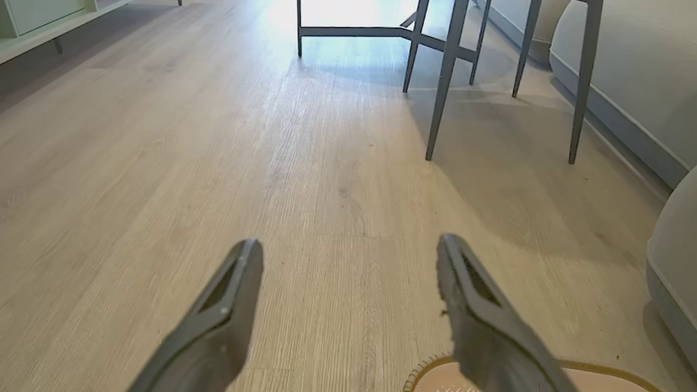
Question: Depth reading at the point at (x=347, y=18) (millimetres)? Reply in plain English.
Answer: Close to 2372 millimetres.

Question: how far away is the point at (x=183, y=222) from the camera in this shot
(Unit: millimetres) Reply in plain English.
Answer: Roughly 935 millimetres from the viewpoint.

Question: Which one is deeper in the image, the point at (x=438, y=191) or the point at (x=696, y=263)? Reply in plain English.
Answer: The point at (x=438, y=191) is deeper.

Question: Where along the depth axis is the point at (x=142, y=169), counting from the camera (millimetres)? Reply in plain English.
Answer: Close to 1101 millimetres.

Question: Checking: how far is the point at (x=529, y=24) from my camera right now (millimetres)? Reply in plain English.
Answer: Somewhere near 1430 millimetres.

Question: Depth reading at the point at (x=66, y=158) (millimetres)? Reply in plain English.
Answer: Approximately 1147 millimetres.

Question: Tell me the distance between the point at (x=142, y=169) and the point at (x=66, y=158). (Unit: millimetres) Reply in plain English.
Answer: Estimated: 227 millimetres.

